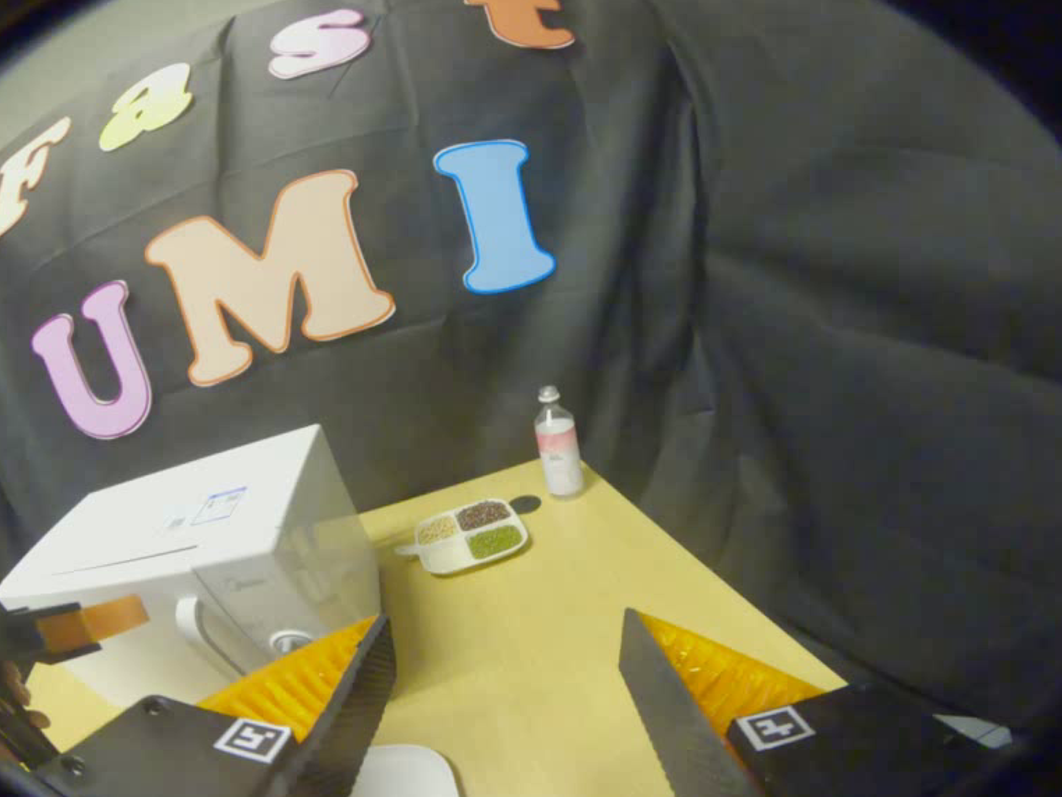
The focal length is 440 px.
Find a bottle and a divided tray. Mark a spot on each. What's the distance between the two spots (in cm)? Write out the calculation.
Bottle: at (558, 443), depth ≈ 69.3 cm
Divided tray: at (471, 535), depth ≈ 65.7 cm
Gap in the image plane ≈ 20.7 cm
Depth gap = 69.3 - 65.7 = 3.6 cm
Total distance = sqrt(gap in the image plane^2 + depth gap^2) = sqrt(20.7^2 + 3.6^2) = 21.0 cm
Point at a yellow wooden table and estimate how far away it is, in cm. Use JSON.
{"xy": [553, 622], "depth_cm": 46.5}
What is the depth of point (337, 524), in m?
0.49
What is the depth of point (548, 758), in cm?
28.9
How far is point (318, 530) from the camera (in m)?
0.41
